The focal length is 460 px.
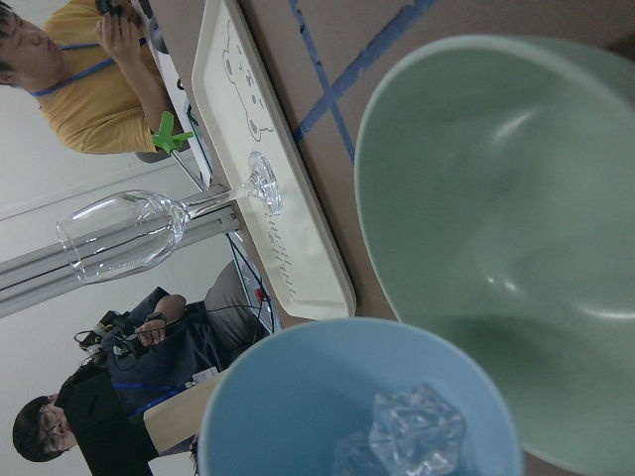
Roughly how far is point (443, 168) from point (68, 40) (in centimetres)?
147.1

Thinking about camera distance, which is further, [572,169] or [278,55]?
[278,55]

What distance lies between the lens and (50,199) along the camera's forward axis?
2.29m

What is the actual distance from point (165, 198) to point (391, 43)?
0.921 feet

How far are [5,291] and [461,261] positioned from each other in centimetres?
56.5

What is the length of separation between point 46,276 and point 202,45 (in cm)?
34.1

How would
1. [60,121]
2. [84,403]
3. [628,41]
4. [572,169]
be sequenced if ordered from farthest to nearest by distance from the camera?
[60,121], [84,403], [572,169], [628,41]

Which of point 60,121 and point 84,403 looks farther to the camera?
point 60,121

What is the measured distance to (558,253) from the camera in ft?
0.59

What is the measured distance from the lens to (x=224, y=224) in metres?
0.65

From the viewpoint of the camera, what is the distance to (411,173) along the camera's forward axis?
0.19 metres

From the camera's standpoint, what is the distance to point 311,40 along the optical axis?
29.5cm

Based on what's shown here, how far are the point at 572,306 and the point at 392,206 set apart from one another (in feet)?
0.26

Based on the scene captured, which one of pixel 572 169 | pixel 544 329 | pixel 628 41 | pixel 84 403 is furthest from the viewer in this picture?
pixel 84 403

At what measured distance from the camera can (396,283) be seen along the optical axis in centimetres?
20.5

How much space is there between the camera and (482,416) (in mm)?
162

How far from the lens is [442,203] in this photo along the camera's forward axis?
0.20 m

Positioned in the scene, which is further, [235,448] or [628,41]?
[235,448]

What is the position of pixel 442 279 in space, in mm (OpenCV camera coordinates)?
(55, 17, 204)

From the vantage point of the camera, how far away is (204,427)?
0.17m

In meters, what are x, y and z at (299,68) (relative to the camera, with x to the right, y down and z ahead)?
(-0.013, -0.121, 0.324)

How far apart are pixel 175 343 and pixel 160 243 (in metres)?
1.28

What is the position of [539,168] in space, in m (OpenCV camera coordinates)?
(0.083, -0.027, 0.173)
